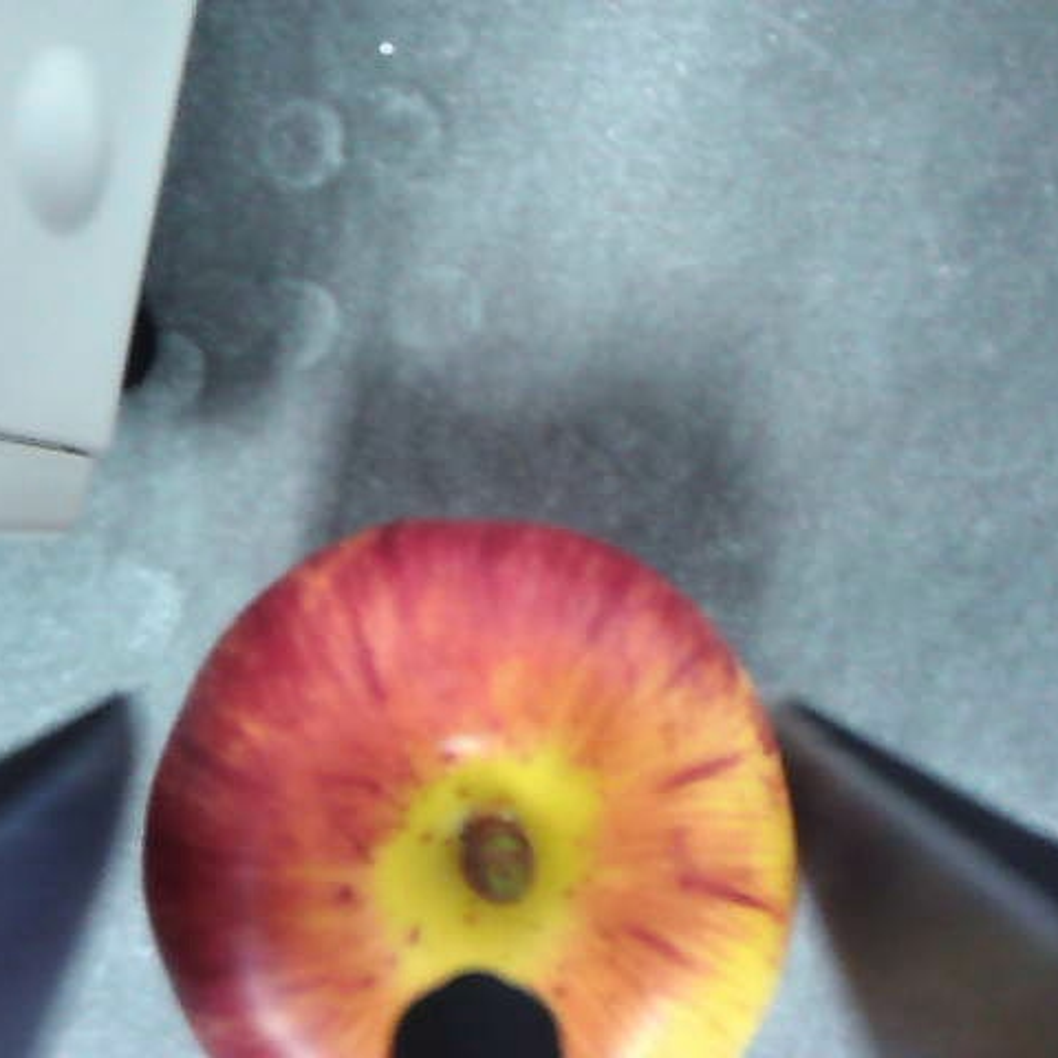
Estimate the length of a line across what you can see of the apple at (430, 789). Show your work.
Actual size ≈ 6.6 cm
Edges: (153, 789), (785, 789)
Apparent size = 785 - 153 = 632 px
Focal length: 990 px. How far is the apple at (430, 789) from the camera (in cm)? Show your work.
Depth = focal length × actual size / apparent size = 990 × 6.6 / 632 = 10.3 cm
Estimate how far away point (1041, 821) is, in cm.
15.0
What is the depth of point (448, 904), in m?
0.098
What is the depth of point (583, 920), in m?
0.097
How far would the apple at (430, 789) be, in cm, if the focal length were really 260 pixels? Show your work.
Depth = focal length × actual size / apparent size = 260 × 6.6 / 632 = 2.7 cm
